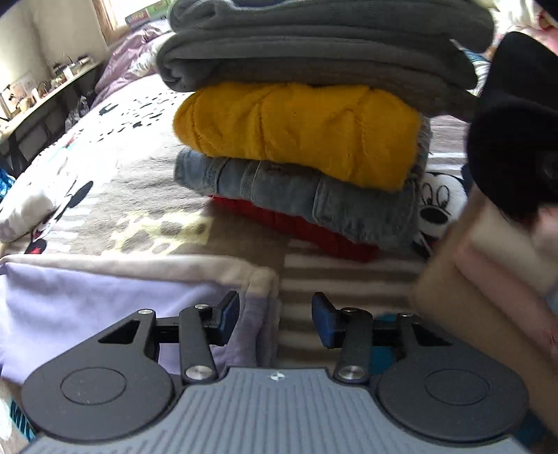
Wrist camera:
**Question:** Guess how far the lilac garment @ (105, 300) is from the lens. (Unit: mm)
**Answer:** 209 mm

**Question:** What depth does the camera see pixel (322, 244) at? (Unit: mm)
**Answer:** 202 mm

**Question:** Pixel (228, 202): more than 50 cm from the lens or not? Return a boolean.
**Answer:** False

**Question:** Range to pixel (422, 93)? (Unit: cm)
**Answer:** 12.0 cm

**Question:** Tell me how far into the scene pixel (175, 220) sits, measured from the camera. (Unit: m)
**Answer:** 0.266 m

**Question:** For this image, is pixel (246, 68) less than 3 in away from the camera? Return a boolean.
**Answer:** False

